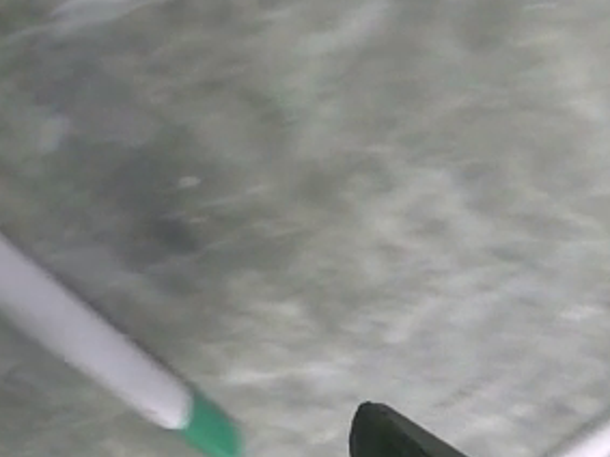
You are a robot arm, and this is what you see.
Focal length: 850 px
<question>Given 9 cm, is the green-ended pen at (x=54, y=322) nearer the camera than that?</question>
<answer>No.</answer>
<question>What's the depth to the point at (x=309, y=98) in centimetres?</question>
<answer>18.6 cm.</answer>
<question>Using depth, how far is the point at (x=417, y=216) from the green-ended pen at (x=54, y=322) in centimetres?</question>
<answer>9.8 cm.</answer>
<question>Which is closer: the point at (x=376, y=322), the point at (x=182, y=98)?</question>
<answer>The point at (x=182, y=98).</answer>
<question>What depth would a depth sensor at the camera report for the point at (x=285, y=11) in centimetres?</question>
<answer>17.1 cm.</answer>
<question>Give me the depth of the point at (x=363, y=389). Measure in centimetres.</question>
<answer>26.3 cm.</answer>
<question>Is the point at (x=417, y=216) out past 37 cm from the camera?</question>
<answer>No.</answer>
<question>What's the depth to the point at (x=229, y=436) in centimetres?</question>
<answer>23.6 cm.</answer>
